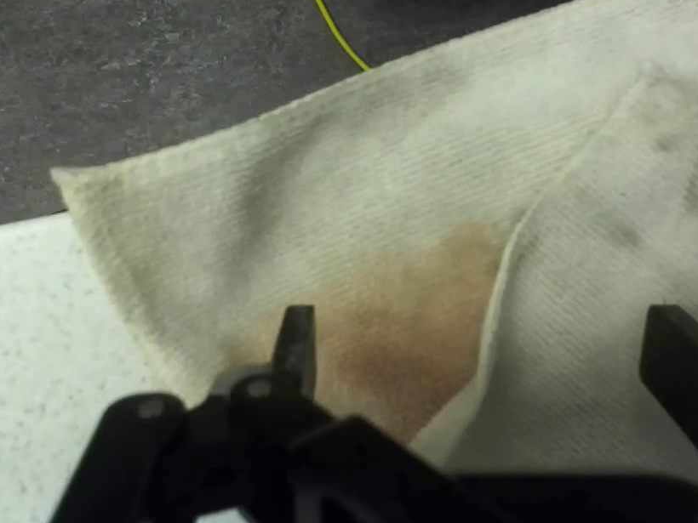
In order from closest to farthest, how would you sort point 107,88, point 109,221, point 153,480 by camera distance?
1. point 153,480
2. point 109,221
3. point 107,88

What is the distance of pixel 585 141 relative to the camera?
17.4 cm

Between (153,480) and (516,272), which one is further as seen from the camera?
(516,272)

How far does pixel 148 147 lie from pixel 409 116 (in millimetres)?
1021

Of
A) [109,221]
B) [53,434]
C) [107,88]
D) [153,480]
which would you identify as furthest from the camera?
[107,88]

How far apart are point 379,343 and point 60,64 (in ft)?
3.714

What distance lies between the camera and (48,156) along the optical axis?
44.40 inches

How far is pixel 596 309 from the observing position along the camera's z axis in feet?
0.568

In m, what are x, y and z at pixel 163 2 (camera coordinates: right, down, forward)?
(-0.326, -0.454, 1.088)

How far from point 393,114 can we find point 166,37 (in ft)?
3.395

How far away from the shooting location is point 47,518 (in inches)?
7.66

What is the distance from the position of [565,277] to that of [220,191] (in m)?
0.099

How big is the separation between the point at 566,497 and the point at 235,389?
60 millimetres

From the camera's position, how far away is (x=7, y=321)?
19.2 centimetres

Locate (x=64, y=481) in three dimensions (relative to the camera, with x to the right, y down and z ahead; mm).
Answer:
(-87, 67, 193)

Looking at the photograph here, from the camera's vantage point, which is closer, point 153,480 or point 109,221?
point 153,480

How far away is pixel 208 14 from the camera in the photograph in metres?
1.084

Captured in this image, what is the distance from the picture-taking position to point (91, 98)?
3.650ft

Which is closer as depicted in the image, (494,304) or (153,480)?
(153,480)

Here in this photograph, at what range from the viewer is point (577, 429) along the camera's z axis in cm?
17.4

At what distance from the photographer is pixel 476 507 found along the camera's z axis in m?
0.078

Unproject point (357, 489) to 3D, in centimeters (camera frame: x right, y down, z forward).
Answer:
(0.1, 3.1, 8.5)

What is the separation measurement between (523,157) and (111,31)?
3.619ft
